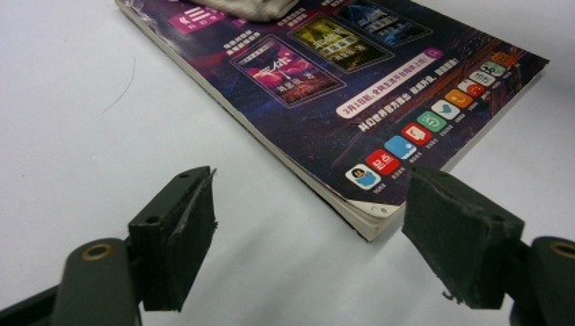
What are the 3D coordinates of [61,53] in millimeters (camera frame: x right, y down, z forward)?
(-155, -75, 200)

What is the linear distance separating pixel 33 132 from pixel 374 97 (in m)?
0.19

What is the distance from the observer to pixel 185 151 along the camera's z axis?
15.3 centimetres

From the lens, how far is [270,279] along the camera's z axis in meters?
0.12

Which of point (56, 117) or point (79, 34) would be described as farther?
point (79, 34)

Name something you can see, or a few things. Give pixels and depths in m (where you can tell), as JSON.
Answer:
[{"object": "magazine", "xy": [351, 87], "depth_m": 0.174}, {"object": "cloth", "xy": [251, 6]}]

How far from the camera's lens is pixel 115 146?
0.504ft

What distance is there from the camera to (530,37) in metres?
0.23

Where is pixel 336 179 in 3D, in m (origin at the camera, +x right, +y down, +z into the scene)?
(0.022, 0.007, 0.131)

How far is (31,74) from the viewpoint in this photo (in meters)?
0.19

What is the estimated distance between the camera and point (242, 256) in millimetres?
121

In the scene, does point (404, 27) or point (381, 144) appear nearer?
point (381, 144)

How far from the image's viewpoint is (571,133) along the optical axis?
0.17m

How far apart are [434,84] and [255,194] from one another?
12.8 centimetres

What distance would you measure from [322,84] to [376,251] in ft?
0.33

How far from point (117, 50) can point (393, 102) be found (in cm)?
18.8

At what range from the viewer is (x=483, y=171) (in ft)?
0.49

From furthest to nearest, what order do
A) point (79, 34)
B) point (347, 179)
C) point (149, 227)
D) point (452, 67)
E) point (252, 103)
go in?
point (79, 34)
point (452, 67)
point (252, 103)
point (347, 179)
point (149, 227)
